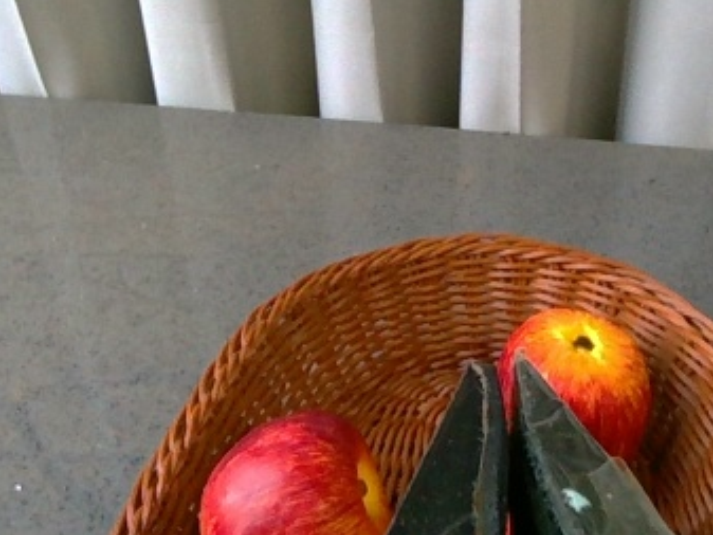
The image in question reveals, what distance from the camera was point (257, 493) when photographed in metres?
0.297

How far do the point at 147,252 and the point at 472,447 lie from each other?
0.511m

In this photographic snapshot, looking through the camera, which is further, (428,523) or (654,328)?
(654,328)

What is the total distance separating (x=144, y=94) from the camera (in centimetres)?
78.1

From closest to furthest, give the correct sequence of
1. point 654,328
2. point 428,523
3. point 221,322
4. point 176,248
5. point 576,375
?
1. point 428,523
2. point 576,375
3. point 654,328
4. point 221,322
5. point 176,248

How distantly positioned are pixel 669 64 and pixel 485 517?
60.9cm

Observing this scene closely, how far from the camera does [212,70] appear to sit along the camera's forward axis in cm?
71.1

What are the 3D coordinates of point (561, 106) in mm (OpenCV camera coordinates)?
(166, -130, 666)

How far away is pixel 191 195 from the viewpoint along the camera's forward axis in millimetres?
628

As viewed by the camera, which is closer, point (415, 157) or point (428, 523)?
point (428, 523)

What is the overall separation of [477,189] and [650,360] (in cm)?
24.7

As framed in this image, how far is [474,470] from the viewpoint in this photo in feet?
0.258

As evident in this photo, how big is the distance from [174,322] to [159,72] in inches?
12.09

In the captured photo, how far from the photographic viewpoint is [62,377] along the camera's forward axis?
0.477 meters

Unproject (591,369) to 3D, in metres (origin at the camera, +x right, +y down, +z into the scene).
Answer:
(0.096, 0.041, 0.342)

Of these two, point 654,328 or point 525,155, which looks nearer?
point 654,328

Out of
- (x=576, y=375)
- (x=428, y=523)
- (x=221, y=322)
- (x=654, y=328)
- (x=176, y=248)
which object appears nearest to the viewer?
(x=428, y=523)

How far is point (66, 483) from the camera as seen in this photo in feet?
1.366

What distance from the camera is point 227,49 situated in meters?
0.697

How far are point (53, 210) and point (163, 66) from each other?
17.7cm

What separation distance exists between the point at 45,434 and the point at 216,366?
0.125m

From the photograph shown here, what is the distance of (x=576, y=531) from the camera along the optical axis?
0.071 meters

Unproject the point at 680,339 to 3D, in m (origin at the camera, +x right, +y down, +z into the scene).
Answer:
(0.146, 0.033, 0.374)
